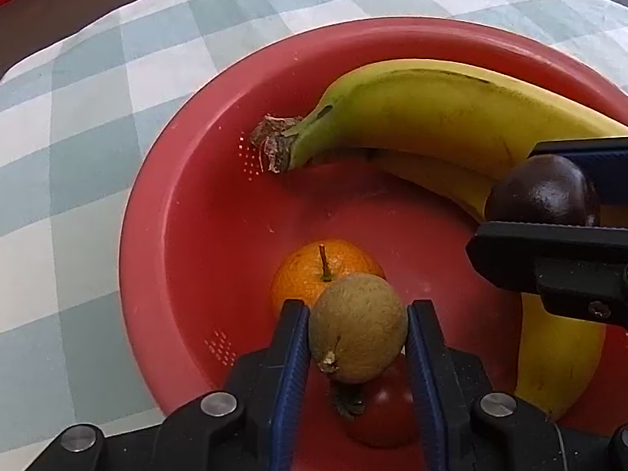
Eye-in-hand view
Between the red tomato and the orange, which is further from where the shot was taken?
the orange
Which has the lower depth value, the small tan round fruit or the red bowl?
the small tan round fruit
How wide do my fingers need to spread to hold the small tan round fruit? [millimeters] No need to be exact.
27 mm
